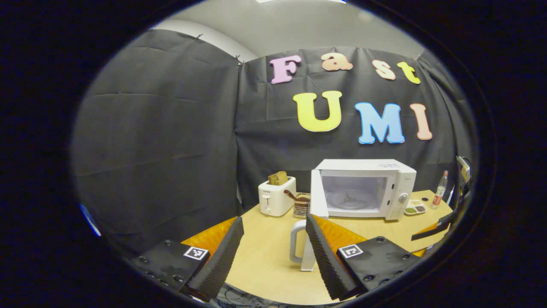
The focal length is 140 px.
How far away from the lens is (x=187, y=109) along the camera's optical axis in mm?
685

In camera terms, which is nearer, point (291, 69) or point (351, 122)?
point (351, 122)

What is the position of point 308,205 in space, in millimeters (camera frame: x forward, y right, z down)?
(574, 163, 251)

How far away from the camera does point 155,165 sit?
51.8 cm

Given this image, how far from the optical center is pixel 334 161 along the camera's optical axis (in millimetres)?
679

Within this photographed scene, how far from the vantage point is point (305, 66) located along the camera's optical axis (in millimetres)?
893

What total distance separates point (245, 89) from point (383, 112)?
1121mm

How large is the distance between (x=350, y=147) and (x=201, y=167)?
3.200ft

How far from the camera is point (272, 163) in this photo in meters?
1.008

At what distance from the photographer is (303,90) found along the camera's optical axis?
2.960 ft

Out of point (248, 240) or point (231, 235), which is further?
point (248, 240)

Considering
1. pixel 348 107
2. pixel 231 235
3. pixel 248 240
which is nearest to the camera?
pixel 231 235

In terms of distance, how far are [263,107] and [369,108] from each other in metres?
0.793

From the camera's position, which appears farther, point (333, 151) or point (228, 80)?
point (228, 80)

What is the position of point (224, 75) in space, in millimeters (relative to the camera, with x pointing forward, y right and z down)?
(924, -423, -806)

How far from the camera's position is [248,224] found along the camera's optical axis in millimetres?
545

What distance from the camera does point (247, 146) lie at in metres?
1.037

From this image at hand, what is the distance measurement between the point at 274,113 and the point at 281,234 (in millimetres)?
885

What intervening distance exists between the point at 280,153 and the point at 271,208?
48.8cm

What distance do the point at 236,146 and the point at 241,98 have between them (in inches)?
18.76

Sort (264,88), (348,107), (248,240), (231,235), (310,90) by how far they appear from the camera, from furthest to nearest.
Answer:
(264,88), (310,90), (348,107), (248,240), (231,235)

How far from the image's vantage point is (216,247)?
75 mm

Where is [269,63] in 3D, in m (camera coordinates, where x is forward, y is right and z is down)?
(1.026, -0.035, -1.019)
